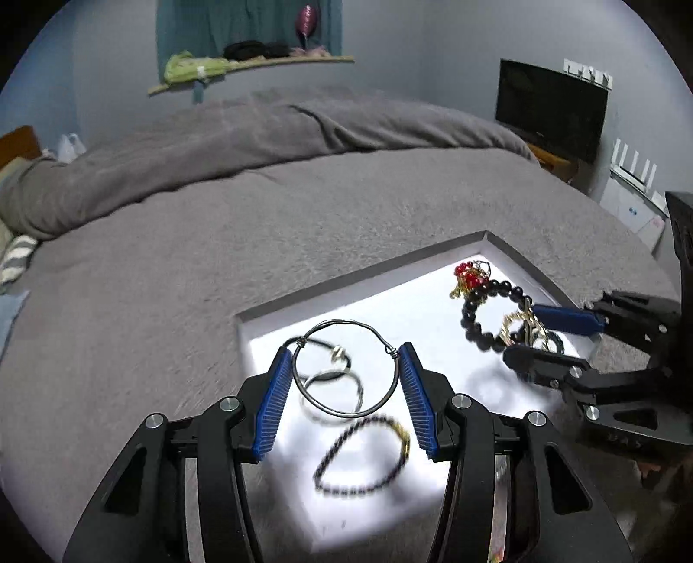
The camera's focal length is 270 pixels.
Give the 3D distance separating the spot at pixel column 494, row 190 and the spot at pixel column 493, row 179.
7.6 cm.
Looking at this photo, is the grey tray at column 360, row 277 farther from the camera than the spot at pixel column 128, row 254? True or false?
False.
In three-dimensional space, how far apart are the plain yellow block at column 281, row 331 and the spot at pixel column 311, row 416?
I'd need a view that shows the plain yellow block, and this one doesn't.
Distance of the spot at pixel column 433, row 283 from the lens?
27.3 cm.
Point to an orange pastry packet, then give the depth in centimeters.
The camera can't see the orange pastry packet from here.
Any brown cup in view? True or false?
False.
